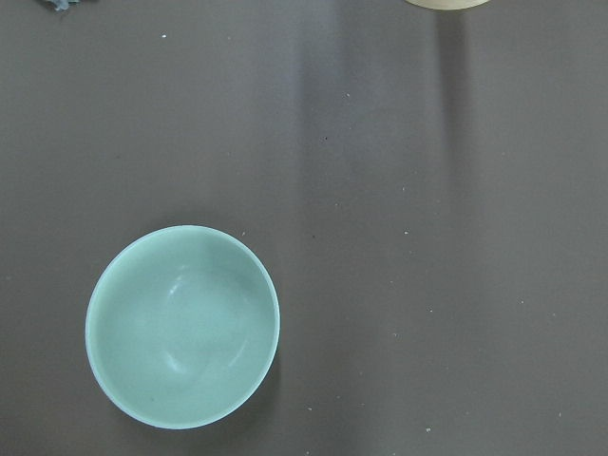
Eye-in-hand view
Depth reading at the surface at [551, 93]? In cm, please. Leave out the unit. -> 37.1
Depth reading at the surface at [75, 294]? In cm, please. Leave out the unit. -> 36.6
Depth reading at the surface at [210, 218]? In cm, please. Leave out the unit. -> 37.2
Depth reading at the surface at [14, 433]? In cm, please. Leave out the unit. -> 34.7
